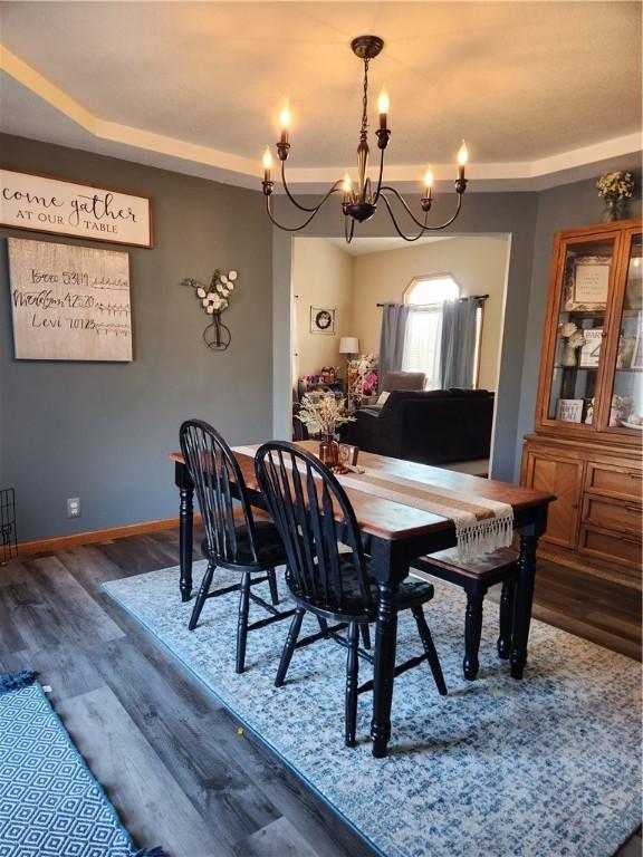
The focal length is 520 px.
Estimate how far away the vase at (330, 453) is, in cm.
233.4
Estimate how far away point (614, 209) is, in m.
3.158
